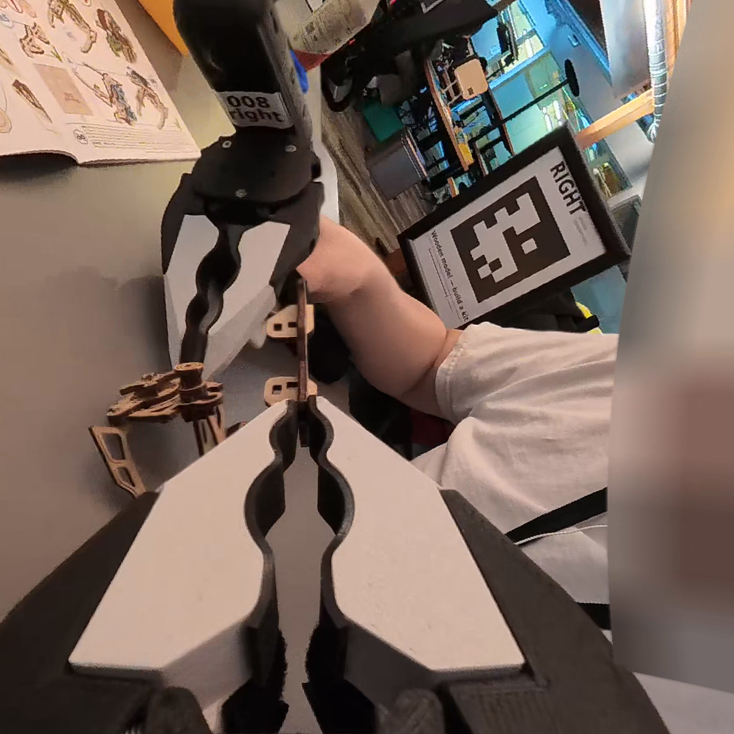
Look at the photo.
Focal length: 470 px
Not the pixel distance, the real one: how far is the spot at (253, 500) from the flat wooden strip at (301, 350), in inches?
about 3.2 inches
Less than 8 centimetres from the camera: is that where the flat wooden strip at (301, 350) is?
no
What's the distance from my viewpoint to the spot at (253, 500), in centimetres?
about 8.9 centimetres
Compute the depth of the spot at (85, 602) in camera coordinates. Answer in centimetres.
about 6.3 centimetres
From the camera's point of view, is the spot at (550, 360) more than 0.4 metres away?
yes
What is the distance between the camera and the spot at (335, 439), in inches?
about 4.3 inches
